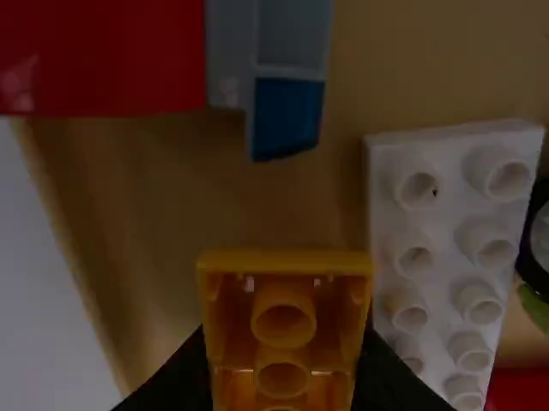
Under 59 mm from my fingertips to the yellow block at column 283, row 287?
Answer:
Yes
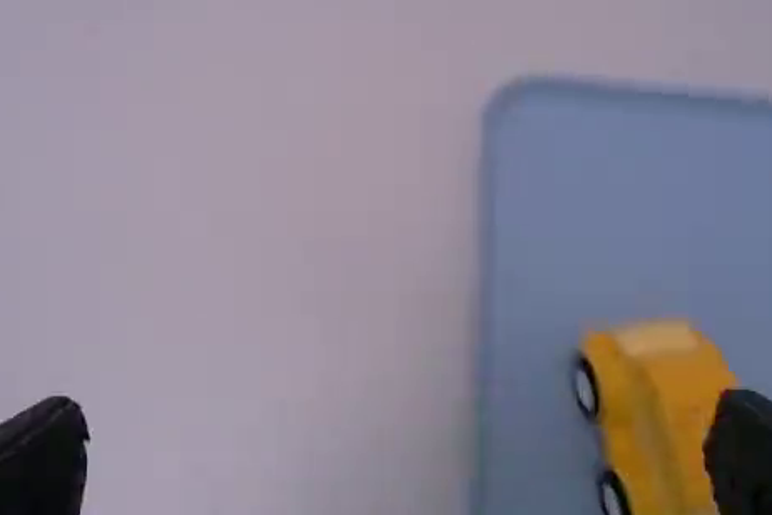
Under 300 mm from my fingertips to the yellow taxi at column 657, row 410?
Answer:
Yes
